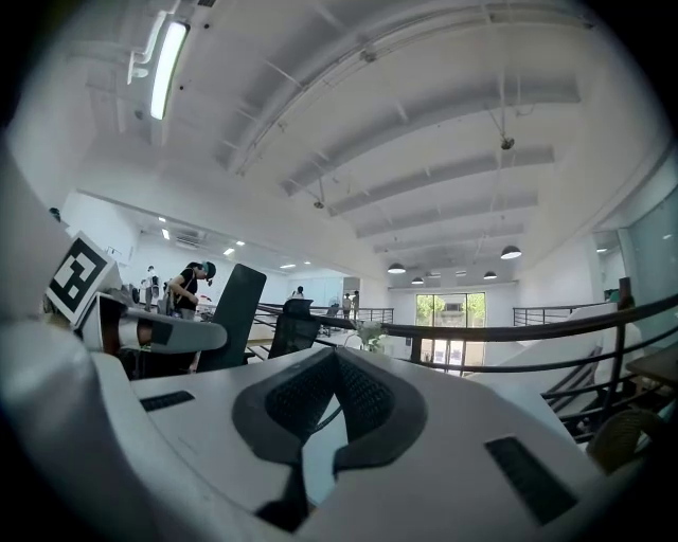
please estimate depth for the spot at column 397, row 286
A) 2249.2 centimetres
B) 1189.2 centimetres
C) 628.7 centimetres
C) 628.7 centimetres
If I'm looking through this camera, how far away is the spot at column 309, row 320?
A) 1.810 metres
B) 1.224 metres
B) 1.224 metres
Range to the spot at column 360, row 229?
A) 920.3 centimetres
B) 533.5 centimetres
B) 533.5 centimetres
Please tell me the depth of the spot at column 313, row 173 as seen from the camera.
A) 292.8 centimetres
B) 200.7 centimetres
A) 292.8 centimetres
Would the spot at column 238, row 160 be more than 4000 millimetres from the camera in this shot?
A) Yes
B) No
B) No
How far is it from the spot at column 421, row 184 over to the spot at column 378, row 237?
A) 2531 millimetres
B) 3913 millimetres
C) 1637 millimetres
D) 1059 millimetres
A) 2531 millimetres
